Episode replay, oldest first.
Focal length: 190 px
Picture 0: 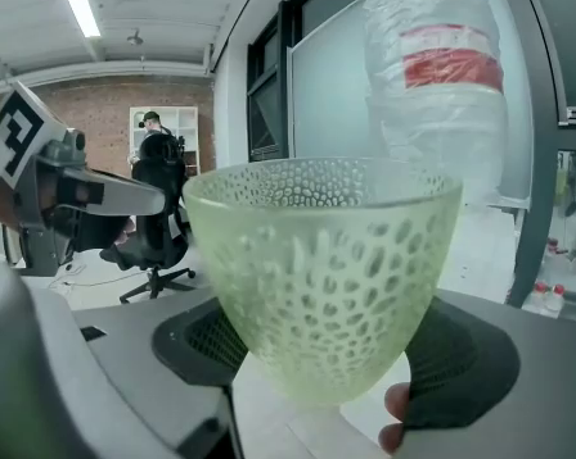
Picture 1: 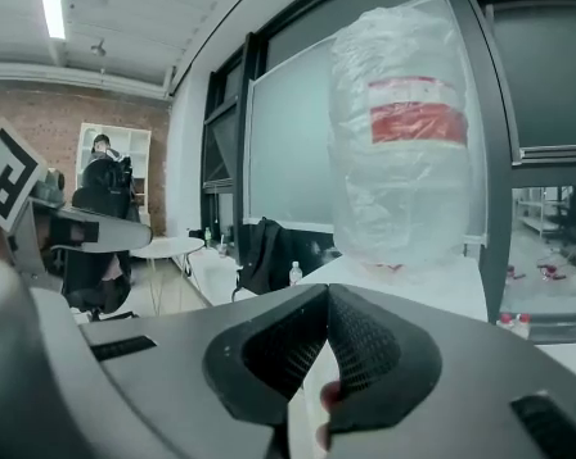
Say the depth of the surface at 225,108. Roughly 174.5 centimetres from the viewpoint.
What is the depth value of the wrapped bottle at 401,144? 21.0 centimetres.
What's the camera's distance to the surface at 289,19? 111.0 centimetres from the camera.
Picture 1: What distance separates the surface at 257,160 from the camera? That's 154.0 centimetres.
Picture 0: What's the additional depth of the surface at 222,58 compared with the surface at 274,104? Approximately 48.3 centimetres.
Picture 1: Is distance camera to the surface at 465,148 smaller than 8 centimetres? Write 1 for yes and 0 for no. 0
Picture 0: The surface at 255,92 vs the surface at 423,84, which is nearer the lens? The nearer one is the surface at 423,84.
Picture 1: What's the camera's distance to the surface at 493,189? The depth is 42.8 centimetres.
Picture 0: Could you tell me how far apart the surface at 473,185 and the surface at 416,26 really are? I get 25.8 centimetres.
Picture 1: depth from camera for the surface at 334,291 The surface at 334,291 sits about 10.3 centimetres away.
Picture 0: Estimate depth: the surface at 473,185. That's 19.3 centimetres.
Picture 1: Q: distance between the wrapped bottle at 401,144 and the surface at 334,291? The distance is about 21.8 centimetres.
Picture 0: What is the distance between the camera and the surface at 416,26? That's 14.3 centimetres.
